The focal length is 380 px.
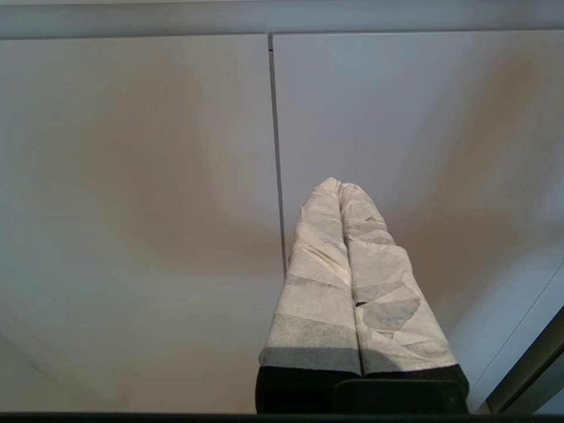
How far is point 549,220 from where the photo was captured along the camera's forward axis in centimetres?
52.3

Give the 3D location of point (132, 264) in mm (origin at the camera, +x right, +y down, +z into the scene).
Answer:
(-212, 75, 561)

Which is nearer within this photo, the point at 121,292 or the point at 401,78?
the point at 401,78

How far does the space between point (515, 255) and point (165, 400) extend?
803 mm

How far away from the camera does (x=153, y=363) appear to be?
2.537ft

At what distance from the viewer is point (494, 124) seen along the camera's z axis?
414 millimetres

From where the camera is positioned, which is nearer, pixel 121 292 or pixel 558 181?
pixel 558 181

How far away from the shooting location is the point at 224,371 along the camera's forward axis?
0.805 metres

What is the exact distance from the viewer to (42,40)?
1.150 ft

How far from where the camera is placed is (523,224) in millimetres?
526

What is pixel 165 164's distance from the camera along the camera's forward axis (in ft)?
1.454

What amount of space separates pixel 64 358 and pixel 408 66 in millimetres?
773

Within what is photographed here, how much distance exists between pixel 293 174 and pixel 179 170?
0.429 feet

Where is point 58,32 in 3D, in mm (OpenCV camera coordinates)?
(-195, -156, 350)

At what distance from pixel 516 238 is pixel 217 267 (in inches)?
17.36

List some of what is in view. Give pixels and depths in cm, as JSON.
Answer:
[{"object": "beige cabinet doors", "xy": [105, 176], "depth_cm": 45.3}]

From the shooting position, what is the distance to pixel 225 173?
0.454 metres

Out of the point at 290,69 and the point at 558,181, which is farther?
the point at 558,181
